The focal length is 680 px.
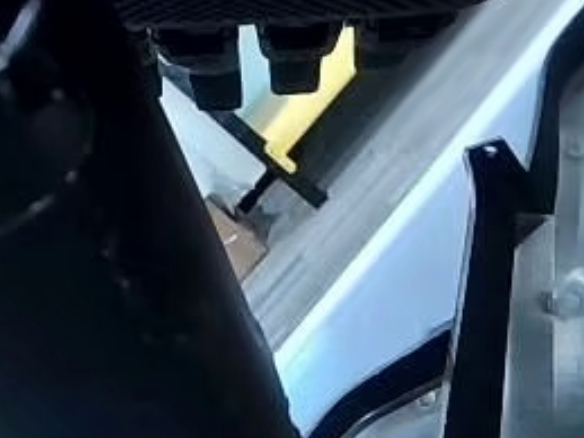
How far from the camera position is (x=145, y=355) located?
61 millimetres

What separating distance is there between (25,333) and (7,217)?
0.011 metres

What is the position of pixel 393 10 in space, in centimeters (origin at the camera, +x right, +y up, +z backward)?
(1.1, 2.2, -7.5)

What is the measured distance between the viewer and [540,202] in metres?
0.256

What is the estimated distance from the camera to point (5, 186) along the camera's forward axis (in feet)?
0.167

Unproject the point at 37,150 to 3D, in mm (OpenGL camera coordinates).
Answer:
(-20, 5, -51)

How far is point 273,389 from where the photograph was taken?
0.076 m

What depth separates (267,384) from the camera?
0.074m

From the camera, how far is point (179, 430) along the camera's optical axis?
0.214ft

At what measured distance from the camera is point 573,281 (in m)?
0.228

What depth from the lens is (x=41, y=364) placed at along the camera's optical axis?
57mm

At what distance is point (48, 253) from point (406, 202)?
0.251 m

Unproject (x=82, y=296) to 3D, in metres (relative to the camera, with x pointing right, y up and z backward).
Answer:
(-0.018, -0.006, -0.056)

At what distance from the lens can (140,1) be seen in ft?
0.221
